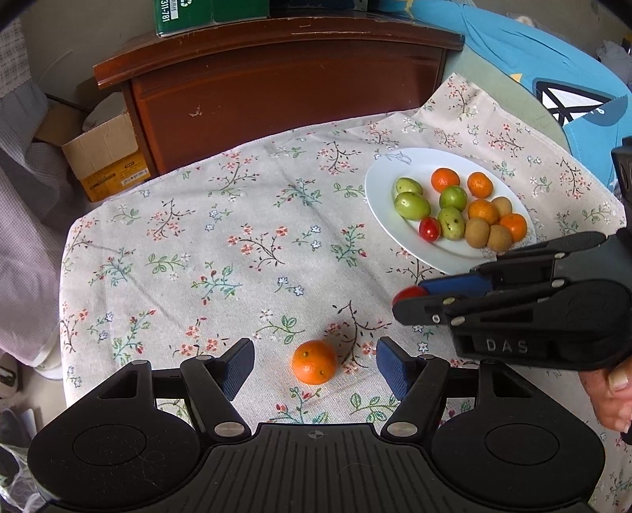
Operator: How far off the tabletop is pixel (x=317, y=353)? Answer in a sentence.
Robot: Pixel (x=317, y=353) is 0.9 in above the tabletop.
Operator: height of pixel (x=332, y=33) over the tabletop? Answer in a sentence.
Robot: Pixel (x=332, y=33) is 5.8 in above the tabletop.
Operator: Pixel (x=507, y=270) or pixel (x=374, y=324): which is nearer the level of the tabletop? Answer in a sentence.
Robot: Of pixel (x=507, y=270) and pixel (x=374, y=324), pixel (x=374, y=324) is lower.
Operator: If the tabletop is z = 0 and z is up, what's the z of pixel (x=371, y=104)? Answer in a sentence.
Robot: Measured up from the tabletop, pixel (x=371, y=104) is at 1.2 in.
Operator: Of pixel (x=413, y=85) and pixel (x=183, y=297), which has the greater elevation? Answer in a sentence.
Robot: The one that's higher is pixel (x=413, y=85).
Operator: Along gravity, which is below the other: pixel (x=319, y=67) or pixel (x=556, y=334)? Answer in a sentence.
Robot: The one that's lower is pixel (x=319, y=67).
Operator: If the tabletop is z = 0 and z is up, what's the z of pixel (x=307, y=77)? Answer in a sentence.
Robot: Relative to the tabletop, the height of pixel (x=307, y=77) is 3.3 in.
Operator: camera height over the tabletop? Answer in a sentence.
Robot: The lens's height over the tabletop is 7.9 in.
